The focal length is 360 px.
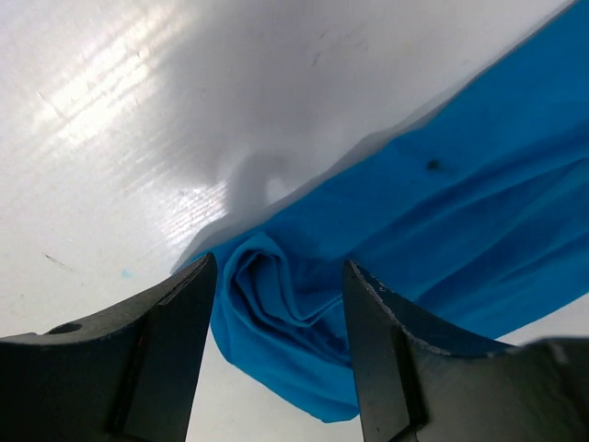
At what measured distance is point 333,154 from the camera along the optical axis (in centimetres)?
17.9

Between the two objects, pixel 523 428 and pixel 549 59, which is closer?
pixel 523 428

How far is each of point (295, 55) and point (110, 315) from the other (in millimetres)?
124

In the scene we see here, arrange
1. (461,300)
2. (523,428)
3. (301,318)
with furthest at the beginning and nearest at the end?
1. (461,300)
2. (301,318)
3. (523,428)

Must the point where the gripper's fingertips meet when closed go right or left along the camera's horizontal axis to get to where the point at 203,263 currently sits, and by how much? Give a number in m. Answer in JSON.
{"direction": "left", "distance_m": 0.027}

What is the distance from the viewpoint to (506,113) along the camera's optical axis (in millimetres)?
164

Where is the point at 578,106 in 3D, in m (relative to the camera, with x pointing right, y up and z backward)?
(0.134, 0.055, -0.167)

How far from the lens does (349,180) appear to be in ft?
0.58

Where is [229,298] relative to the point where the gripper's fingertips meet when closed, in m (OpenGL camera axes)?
(-0.026, -0.020, -0.033)

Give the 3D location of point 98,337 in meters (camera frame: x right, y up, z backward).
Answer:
(-0.036, -0.021, -0.066)

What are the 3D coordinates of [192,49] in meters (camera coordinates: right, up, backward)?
(-0.041, 0.071, -0.145)

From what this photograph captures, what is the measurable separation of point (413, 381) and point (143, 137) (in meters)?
0.15

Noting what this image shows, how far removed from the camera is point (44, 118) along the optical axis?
14.9 cm

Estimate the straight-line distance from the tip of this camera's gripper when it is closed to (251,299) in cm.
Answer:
4.7

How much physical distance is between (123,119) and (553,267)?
0.874 feet

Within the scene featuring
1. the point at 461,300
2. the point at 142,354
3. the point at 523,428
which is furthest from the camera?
the point at 461,300

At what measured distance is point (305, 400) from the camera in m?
0.25

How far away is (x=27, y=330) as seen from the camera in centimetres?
20.3

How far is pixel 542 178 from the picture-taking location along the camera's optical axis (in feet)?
0.61

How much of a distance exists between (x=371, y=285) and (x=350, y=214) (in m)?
0.08

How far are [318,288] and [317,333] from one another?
0.114ft

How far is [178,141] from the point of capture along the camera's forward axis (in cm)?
16.3

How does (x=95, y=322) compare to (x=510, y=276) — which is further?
(x=510, y=276)

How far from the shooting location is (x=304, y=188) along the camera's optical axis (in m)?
0.19

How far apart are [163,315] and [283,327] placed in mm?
119

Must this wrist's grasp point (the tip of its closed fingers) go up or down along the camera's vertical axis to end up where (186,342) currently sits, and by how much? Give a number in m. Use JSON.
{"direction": "down", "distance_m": 0.018}
